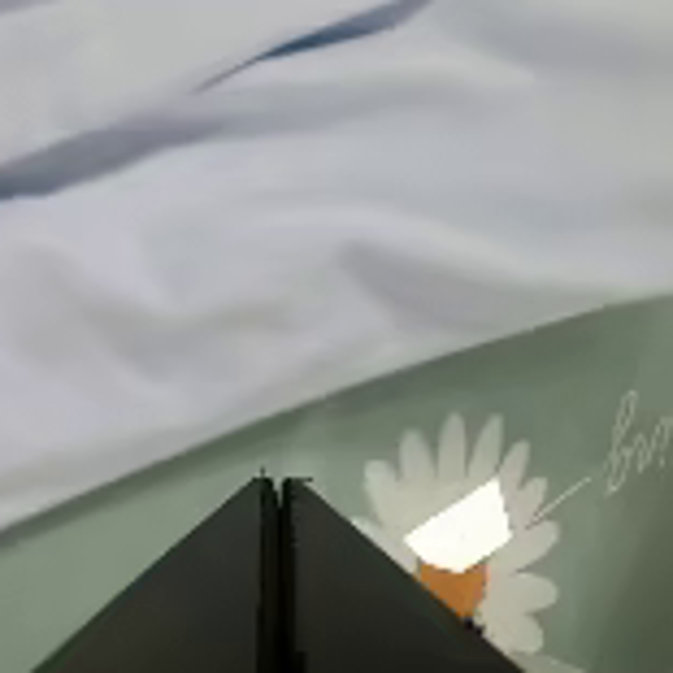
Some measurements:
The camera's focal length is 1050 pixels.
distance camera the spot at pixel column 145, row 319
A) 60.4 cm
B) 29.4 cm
B
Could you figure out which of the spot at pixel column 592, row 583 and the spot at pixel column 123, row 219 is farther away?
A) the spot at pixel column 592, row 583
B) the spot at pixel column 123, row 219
A
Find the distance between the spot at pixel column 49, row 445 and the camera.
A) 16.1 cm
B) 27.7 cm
B
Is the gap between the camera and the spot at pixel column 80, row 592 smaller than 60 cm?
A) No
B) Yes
B
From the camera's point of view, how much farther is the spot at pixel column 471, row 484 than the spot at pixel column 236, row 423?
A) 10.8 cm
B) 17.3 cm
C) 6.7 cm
C
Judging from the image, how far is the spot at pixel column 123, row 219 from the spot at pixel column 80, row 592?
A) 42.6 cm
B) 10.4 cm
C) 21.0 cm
B
